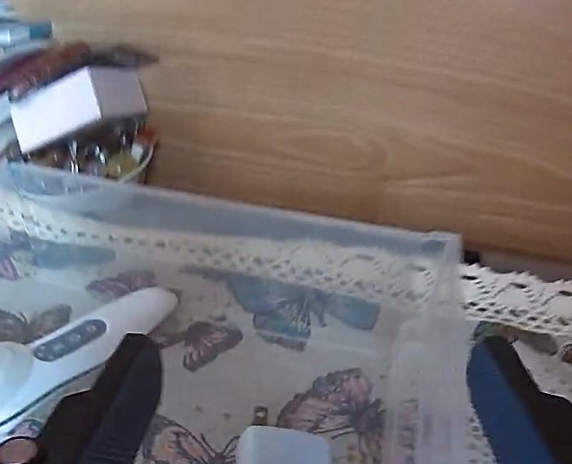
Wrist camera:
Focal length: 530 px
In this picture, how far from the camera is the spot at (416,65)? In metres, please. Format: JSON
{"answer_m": 0.324}
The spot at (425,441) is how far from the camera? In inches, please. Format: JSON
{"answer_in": 9.4}
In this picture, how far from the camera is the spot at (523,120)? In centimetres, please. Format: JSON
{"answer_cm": 32.5}
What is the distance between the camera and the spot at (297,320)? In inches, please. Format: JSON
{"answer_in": 11.8}
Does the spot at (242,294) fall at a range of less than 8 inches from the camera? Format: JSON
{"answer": false}
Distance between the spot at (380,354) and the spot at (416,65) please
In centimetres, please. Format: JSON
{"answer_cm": 18.1}
